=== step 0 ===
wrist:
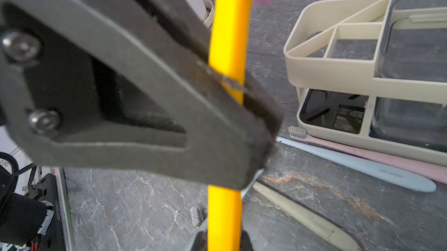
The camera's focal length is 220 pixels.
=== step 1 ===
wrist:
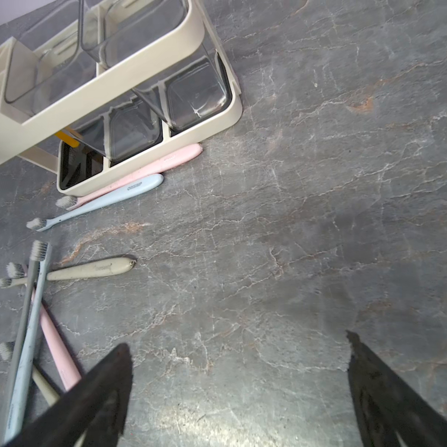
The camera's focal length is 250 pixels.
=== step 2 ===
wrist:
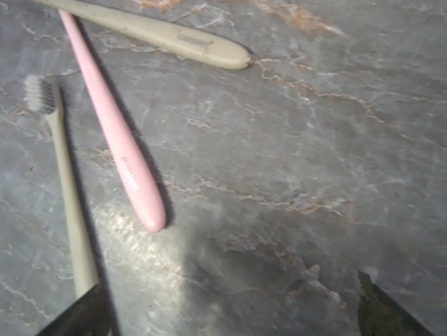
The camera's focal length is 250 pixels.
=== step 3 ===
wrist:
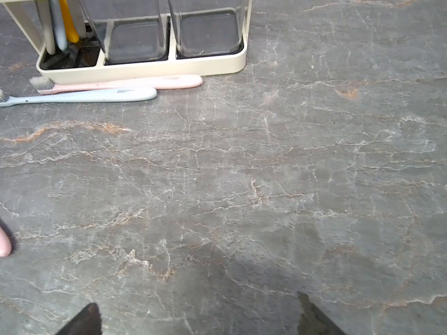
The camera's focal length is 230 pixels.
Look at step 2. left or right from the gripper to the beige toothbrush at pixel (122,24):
left
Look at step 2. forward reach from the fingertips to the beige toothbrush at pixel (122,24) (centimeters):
9.9
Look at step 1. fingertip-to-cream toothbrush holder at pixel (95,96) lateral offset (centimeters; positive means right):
-11.1
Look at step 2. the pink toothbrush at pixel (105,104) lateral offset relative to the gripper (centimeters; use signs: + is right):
-7.3
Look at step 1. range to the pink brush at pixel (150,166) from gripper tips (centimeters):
21.9
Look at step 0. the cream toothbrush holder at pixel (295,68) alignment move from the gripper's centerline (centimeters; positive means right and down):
(6.7, -4.2)
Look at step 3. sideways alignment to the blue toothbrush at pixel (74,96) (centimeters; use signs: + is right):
-13.5
